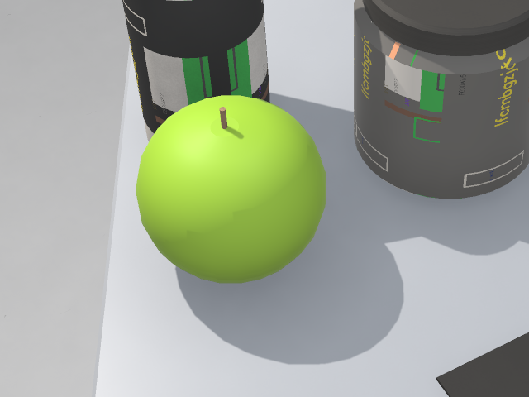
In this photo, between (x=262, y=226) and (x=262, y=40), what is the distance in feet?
0.345

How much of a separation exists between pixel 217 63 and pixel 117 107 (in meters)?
1.229

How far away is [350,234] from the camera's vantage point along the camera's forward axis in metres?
0.549

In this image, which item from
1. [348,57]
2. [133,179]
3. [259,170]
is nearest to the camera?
[259,170]

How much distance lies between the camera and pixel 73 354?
1458 millimetres

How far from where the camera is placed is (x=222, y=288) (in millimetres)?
532

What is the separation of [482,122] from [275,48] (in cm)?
15.6

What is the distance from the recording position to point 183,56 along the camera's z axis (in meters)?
0.526

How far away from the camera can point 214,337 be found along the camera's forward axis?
515 mm

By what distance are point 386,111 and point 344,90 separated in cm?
8.7

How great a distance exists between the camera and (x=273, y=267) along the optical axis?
50.5 centimetres

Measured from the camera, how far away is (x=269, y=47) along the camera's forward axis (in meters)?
0.637

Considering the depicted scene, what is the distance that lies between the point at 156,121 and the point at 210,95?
1.46 inches

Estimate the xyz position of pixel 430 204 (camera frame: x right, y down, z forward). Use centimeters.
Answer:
(7.7, 0.3, 55.8)

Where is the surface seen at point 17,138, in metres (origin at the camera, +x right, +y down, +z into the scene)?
(-0.351, -0.085, 1.712)

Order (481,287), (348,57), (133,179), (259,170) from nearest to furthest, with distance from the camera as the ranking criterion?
1. (259,170)
2. (481,287)
3. (133,179)
4. (348,57)

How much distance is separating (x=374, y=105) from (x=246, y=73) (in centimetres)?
6.0

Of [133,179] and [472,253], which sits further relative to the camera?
[133,179]

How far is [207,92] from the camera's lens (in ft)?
1.779

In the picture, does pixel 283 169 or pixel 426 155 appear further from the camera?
pixel 426 155

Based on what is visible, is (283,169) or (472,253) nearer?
(283,169)

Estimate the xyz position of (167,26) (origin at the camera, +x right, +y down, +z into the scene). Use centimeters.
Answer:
(-4.2, -7.4, 51.5)

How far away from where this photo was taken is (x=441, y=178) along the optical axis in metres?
0.542
